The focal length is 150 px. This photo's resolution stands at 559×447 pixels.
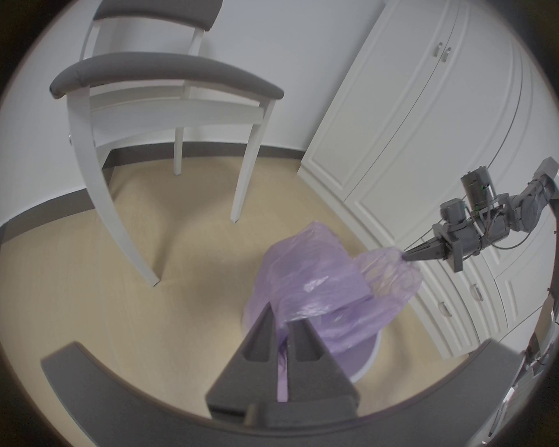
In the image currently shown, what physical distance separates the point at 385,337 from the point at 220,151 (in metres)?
1.211

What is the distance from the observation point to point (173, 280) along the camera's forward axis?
335 mm

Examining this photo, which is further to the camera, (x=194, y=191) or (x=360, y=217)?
(x=360, y=217)

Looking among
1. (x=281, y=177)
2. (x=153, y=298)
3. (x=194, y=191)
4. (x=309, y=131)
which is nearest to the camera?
(x=153, y=298)

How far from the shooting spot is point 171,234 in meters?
0.414

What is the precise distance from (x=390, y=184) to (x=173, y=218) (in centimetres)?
90.2

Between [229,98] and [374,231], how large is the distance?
0.989 meters

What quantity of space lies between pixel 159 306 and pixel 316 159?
98.4cm

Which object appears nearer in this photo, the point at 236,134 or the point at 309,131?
the point at 236,134

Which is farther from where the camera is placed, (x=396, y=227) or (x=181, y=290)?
(x=396, y=227)

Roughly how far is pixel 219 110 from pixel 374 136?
0.712 meters

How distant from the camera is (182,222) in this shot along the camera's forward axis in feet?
1.496

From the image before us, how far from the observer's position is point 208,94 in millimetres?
517

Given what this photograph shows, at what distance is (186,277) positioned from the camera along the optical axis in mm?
357

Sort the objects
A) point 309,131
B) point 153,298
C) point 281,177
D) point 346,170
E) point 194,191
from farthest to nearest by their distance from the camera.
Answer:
point 309,131 > point 281,177 > point 346,170 > point 194,191 > point 153,298

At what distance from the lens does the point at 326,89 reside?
788mm

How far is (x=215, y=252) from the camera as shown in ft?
1.443

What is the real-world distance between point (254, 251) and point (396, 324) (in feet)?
2.297

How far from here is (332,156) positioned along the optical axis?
780 millimetres

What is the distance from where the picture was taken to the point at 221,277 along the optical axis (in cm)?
39.8

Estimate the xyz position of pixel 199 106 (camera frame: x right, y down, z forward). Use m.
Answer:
(-0.110, -0.164, 0.160)

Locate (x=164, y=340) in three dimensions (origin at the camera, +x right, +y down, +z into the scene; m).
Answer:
(-0.260, 0.265, 0.236)

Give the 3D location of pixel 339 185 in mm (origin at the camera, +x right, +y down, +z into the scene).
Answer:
(337, -216, 797)
